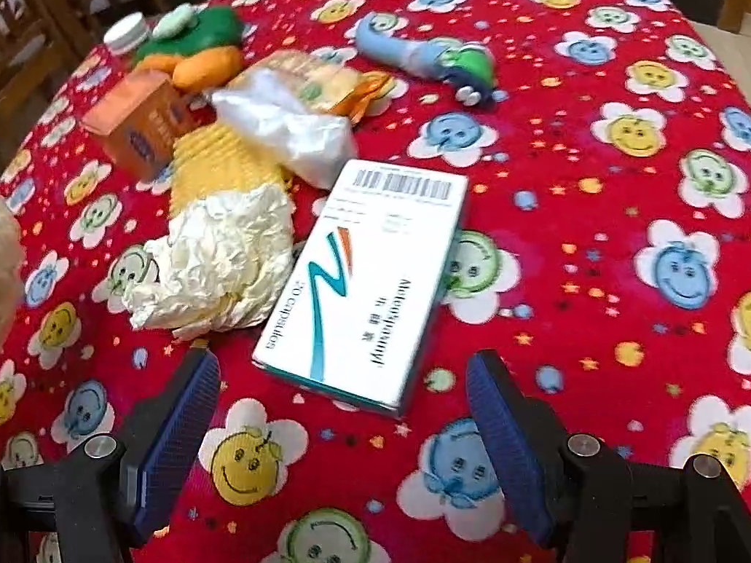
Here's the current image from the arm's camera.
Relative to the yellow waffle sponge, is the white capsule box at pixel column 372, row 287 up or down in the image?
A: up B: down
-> B
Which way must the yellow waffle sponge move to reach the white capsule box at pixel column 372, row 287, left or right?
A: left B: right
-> B
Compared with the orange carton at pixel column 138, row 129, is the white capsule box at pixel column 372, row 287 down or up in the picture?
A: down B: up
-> A
